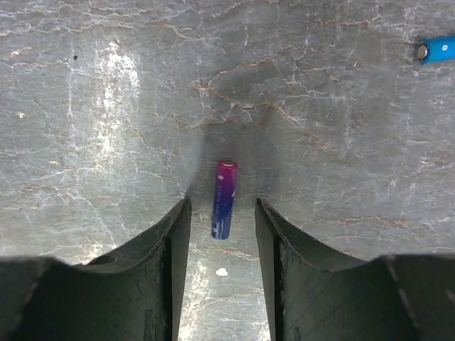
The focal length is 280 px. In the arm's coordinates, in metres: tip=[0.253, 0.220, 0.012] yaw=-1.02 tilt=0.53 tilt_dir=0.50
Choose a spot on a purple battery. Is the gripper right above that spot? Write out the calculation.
Purple battery: pixel (228, 170)
Where the gripper would land: (222, 204)
Error right in the image ≈ 0.003 m
Error up in the image ≈ 0.020 m
Image right, in the arm's axes = (cos(yaw), sin(yaw)) = (cos(-1.02), sin(-1.02)) = (0.523, -0.852)
Image up, in the arm's axes = (-sin(yaw), cos(yaw)) = (0.852, 0.523)
Move = error right × image right + error up × image up = 0.003 × (0.523, -0.852) + 0.020 × (0.852, 0.523) = (0.019, 0.008) m
Goal = tip + move = (0.253, 0.220) + (0.019, 0.008) = (0.272, 0.228) m
Length of the move = √(0.019² + 0.008²) = 0.021 m
Lined up (within 0.02 m)? 0.021 ≥ 0.02, so no
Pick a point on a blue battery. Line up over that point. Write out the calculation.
Blue battery: pixel (434, 50)
Where the gripper would land: (222, 204)
Error right in the image ≈ 0.092 m
Error up in the image ≈ 0.076 m
Image right, in the arm's axes = (cos(yaw), sin(yaw)) = (cos(-1.02), sin(-1.02)) = (0.523, -0.852)
Image up, in the arm's axes = (-sin(yaw), cos(yaw)) = (0.852, 0.523)
Move = error right × image right + error up × image up = 0.092 × (0.523, -0.852) + 0.076 × (0.852, 0.523) = (0.113, -0.039) m
Goal = tip + move = (0.253, 0.220) + (0.113, -0.039) = (0.366, 0.181) m
Length of the move = √(0.113² + (-0.039)²) = 0.120 m
Lined up before the move (within 0.02 m)? 0.120 ≥ 0.02, so no
